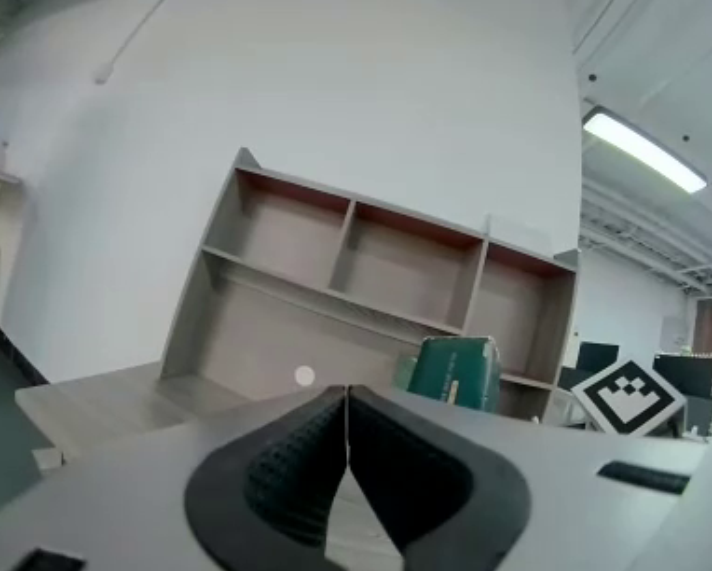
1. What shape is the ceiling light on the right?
The ceiling light is a long, narrow rectangle.
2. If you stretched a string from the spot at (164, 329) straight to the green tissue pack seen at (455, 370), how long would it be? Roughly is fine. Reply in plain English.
My estimate is 79 cm.
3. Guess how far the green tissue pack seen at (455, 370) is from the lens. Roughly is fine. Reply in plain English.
I'd estimate 29 cm.
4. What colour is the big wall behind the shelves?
The wall is white.
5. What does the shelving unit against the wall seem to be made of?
Wood or wood-effect board
